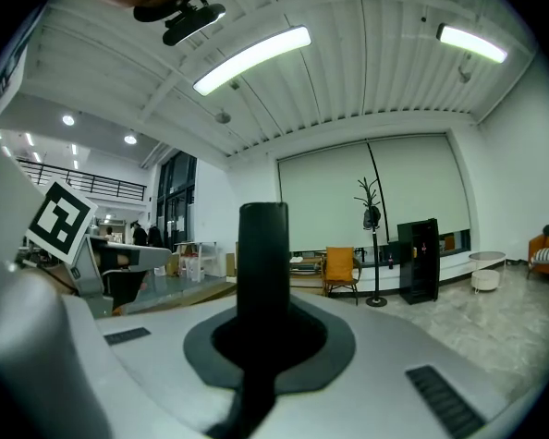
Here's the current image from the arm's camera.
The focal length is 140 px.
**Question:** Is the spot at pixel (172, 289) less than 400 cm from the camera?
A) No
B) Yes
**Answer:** B)

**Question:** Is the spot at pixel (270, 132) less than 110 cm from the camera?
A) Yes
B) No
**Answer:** B)

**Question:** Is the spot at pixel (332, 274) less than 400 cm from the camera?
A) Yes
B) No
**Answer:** A)

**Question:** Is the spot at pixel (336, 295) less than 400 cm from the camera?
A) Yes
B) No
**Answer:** A)

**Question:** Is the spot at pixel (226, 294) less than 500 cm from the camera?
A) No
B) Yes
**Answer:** B)

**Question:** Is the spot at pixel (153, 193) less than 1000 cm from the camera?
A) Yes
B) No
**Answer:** A)

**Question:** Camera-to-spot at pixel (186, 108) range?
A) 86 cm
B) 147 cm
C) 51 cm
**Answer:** B)

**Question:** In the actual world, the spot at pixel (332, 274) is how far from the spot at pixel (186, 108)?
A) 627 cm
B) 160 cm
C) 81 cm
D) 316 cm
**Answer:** D)

